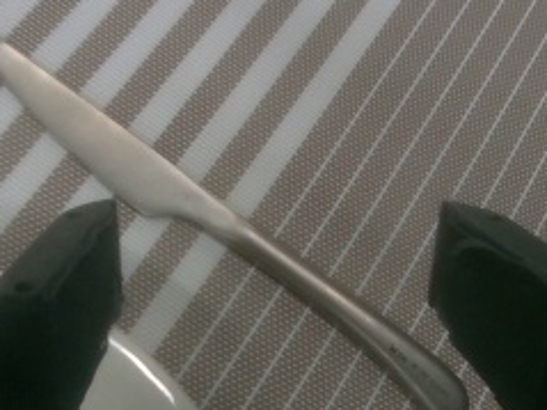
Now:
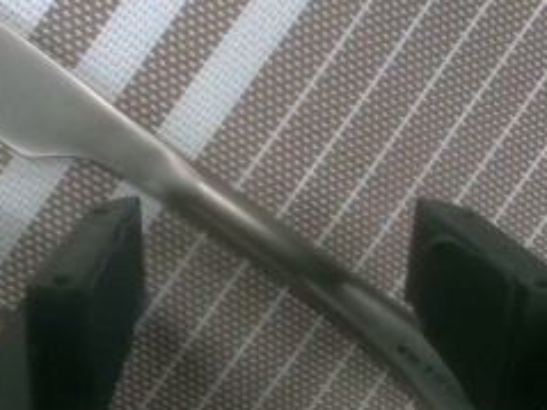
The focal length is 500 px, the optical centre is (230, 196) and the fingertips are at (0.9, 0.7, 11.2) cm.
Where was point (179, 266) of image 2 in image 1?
[237, 291]
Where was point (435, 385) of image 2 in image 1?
[422, 381]
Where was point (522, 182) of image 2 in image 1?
[486, 200]
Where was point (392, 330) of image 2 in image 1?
[385, 337]
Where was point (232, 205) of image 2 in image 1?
[272, 247]
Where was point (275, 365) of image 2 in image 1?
[299, 373]
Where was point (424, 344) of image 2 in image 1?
[410, 346]
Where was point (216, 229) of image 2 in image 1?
[262, 263]
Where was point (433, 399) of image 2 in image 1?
[424, 395]
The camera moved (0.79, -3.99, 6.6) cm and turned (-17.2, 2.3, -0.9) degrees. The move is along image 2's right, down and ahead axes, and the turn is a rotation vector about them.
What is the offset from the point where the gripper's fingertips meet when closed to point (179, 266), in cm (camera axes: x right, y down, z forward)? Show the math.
In image 1: (237, 291)
Lens distortion: small
Corrected for the turn = (237, 291) rotated by (17.2, -2.3, 0.9) degrees = (217, 139)
Shift in y = 139 - 266 = -127 px
Pixels from centre = 139 - 196 = -57 px
Depth = (focal length × move down - pixels from centre × move ahead) / shift = (500 × (-3.99) - (-57) × 6.6) / (-127) = (-1995 - (-376.2)) / (-127) = -1618.8 / (-127) = 12.7 cm
Right of the camera = (x - centre x) × depth / focal length = (179 - 230) × 12.7 / 500 = -1.3 cm
Down from the camera = (y - centre y) × depth / focal length = (266 - 196) × 12.7 / 500 = 1.8 cm
From the fingertips = (right, down, depth) - fingertips = (-1.3, 1.8, 12.7) - (0.9, 0.7, 11.2) = (-2.2, 1.1, 1.5) cm
Would closing now pinch that exact spot? maybe
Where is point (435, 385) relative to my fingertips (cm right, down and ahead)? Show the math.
In image 1: (422, 381)
Lens distortion: small
Corrected for the turn = (422, 381) rotated by (17.2, -2.3, 0.9) degrees = (387, 224)
Shift in y = 224 - 385 = -161 px
Pixels from centre = 224 - 196 = 28 px
Depth = (focal length × move down - pixels from centre × move ahead) / shift = (500 × (-3.99) - 28 × 6.6) / (-161) = (-1995 - 184.8) / (-161) = -2179.8 / (-161) = 13.5 cm
Right of the camera = (x - centre x) × depth / focal length = (435 - 230) × 13.5 / 500 = 5.5 cm
Down from the camera = (y - centre y) × depth / focal length = (385 - 196) × 13.5 / 500 = 5.1 cm
From the fingertips = (right, down, depth) - fingertips = (5.5, 5.1, 13.5) - (0.9, 0.7, 11.2) = (4.6, 4.4, 2.3) cm
Would closing now pinch that exact spot? no
